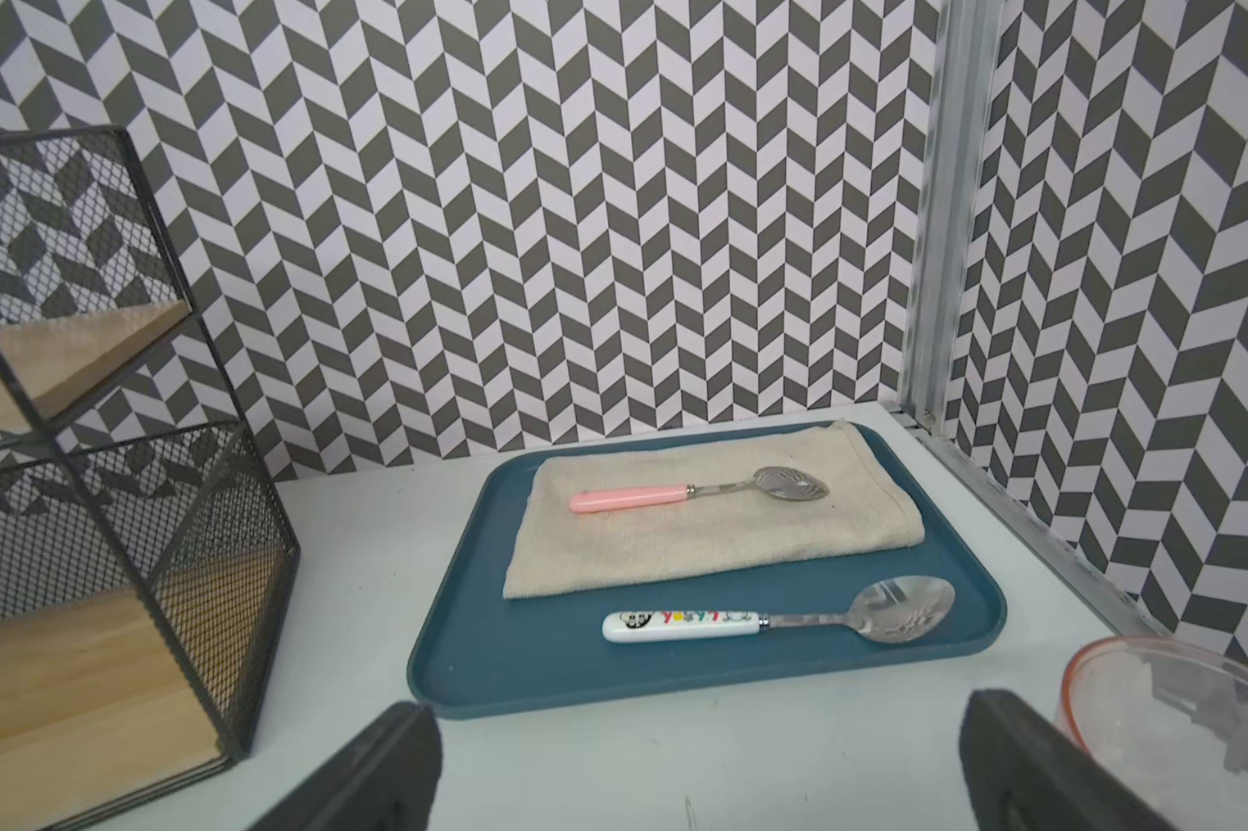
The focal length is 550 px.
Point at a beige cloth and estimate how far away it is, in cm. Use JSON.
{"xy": [708, 523], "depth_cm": 36.1}
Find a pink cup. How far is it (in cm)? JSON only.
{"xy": [1241, 736], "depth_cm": 17.0}
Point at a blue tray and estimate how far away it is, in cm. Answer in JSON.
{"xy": [519, 654], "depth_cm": 28.9}
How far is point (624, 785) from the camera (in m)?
0.230
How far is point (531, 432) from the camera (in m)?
0.522
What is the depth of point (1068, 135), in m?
0.370
